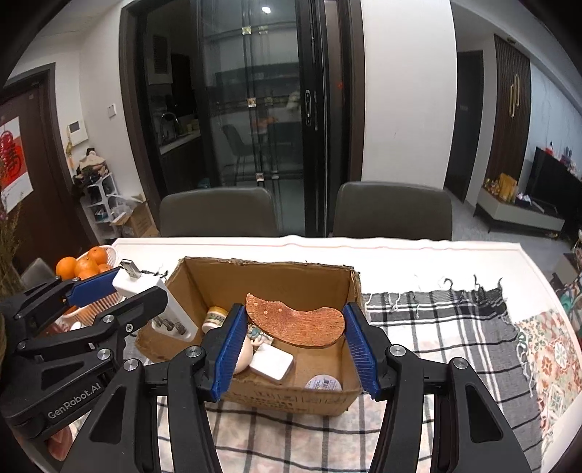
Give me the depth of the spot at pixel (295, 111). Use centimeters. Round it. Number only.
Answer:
115
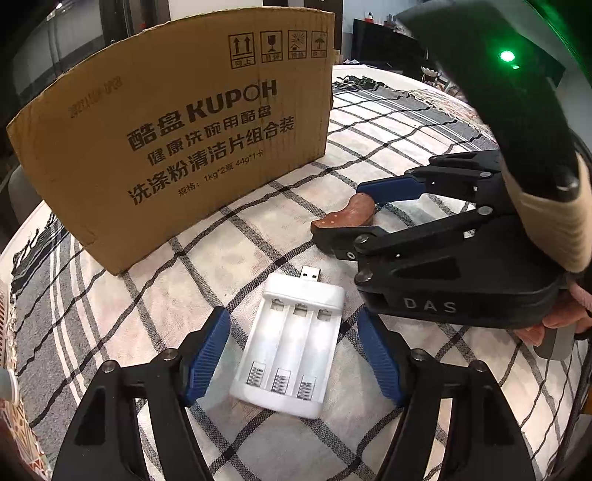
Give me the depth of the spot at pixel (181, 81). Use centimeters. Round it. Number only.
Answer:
9
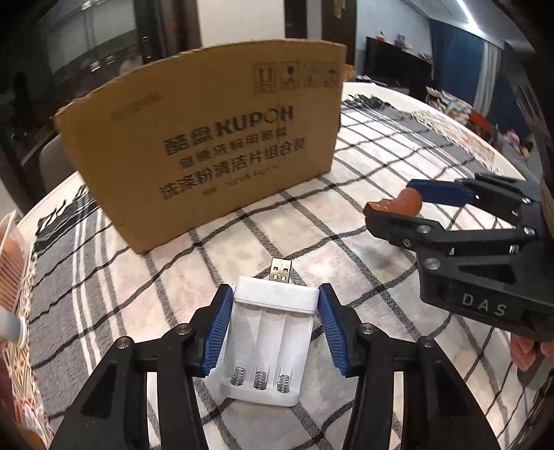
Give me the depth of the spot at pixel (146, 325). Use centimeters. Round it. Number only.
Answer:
14
